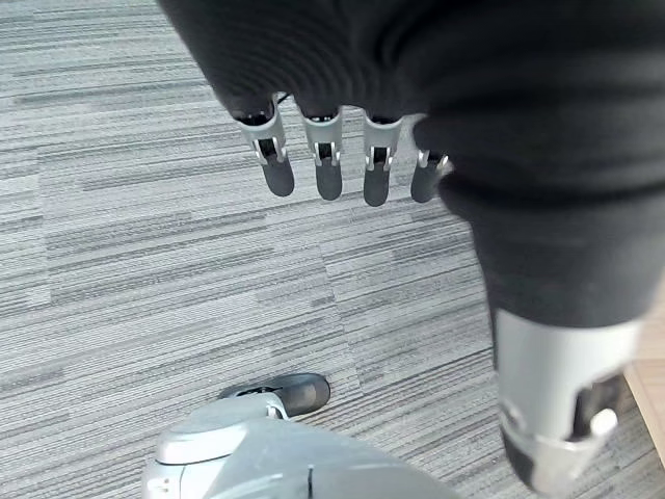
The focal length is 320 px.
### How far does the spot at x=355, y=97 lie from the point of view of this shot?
3.2 in

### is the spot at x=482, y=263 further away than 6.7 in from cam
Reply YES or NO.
NO

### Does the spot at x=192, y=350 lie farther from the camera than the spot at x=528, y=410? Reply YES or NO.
YES

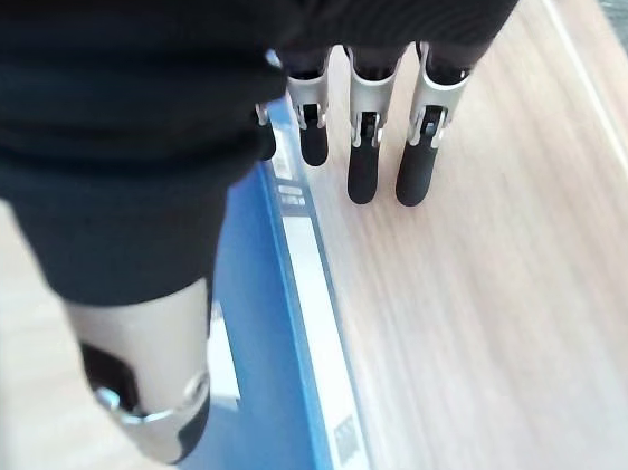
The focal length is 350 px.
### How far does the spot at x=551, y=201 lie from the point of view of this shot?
6.5 in

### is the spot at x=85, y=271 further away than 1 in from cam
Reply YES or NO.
YES

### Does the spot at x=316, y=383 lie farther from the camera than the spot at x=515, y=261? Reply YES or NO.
NO

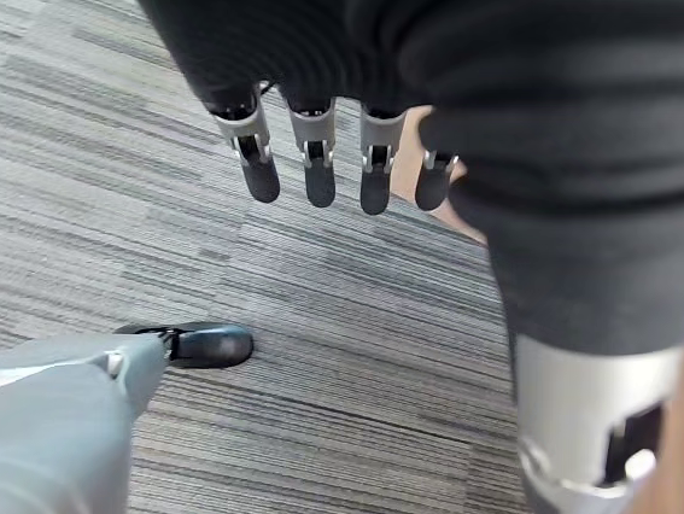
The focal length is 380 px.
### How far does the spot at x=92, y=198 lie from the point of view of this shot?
22.2 in

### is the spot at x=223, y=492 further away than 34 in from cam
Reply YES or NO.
NO

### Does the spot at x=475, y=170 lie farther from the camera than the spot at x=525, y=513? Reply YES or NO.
NO

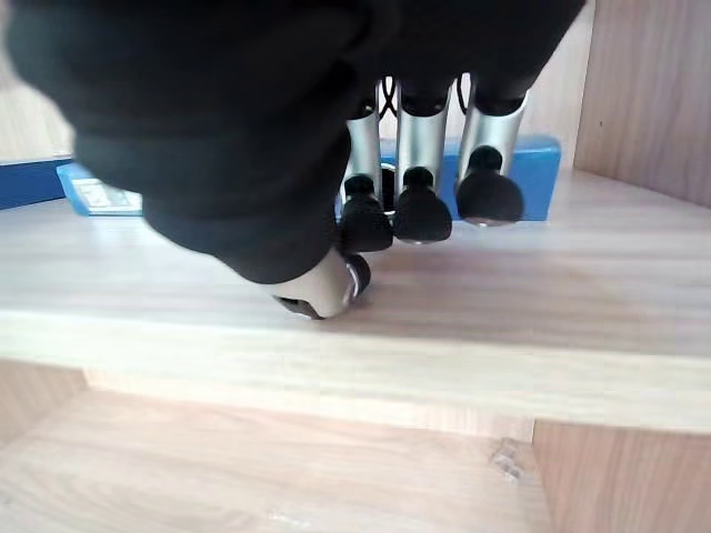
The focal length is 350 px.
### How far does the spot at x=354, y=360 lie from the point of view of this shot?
4.1 in

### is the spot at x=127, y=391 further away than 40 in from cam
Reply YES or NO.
NO

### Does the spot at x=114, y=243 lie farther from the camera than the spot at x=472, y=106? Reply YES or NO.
YES

